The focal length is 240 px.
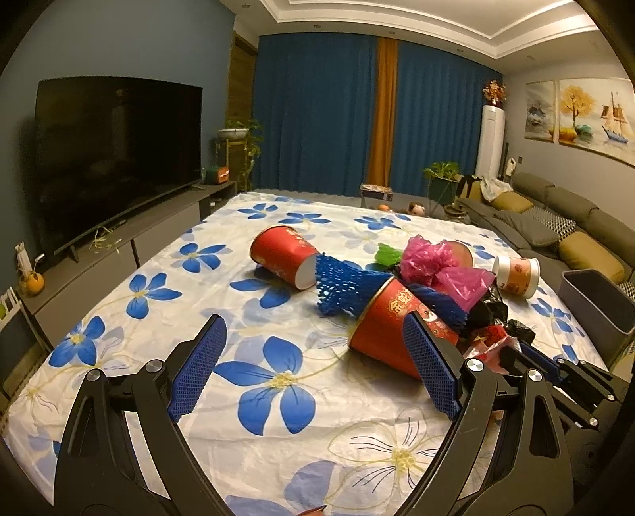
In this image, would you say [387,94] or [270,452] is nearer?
[270,452]

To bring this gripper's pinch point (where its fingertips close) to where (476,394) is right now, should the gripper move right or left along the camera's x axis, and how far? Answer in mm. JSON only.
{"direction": "right", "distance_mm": 49}

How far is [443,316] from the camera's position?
0.646 ft

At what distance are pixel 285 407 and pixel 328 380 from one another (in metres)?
0.05

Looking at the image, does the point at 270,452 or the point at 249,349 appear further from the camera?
the point at 249,349

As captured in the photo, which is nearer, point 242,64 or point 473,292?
point 473,292

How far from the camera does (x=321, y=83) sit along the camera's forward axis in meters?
2.69

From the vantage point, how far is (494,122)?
2.21m

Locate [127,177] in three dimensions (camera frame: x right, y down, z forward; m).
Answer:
(-1.125, -0.456, 1.077)

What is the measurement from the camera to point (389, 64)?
2.43m

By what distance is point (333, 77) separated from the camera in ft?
8.65

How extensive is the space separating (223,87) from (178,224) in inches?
70.76

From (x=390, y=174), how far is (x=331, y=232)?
3.00m

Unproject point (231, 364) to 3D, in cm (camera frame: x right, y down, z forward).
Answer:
(-7.7, 10.3, 19.6)

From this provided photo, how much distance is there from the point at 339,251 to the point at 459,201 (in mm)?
2511

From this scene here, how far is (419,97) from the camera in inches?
101.50

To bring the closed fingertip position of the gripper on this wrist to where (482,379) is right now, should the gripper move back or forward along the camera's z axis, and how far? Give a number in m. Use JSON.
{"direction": "back", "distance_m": 0.073}

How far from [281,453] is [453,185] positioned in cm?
148.2

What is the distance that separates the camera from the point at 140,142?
1096 millimetres

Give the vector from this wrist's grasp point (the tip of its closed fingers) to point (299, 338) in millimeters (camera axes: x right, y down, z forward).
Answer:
(-16, 52, 105)

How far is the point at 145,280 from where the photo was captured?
0.29 metres

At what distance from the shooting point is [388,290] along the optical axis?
19.7 cm

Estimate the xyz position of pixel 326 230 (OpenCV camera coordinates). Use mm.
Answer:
(23, -48, 495)

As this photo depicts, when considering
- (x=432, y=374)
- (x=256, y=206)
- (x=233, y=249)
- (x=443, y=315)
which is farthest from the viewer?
(x=256, y=206)

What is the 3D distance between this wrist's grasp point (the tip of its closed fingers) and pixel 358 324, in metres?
0.08

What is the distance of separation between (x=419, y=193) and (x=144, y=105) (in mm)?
3337

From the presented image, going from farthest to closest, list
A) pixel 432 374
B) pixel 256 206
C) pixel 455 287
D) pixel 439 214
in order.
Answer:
pixel 439 214 → pixel 256 206 → pixel 455 287 → pixel 432 374
